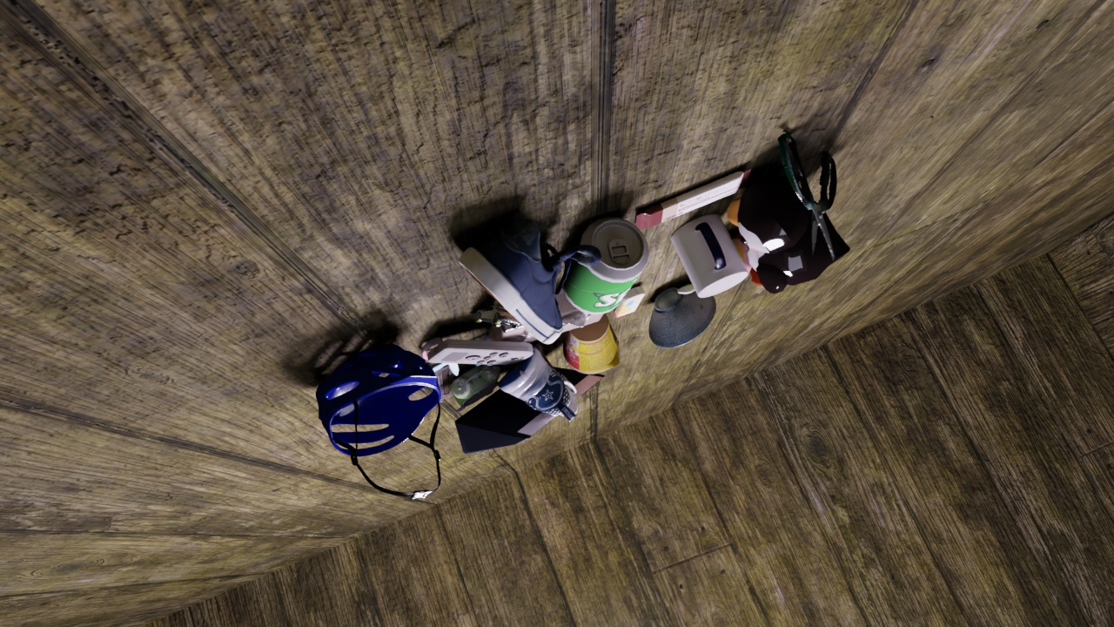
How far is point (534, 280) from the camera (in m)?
0.935
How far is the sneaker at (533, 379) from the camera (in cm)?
136.1
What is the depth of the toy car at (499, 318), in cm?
112.0
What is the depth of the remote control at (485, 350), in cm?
119.3
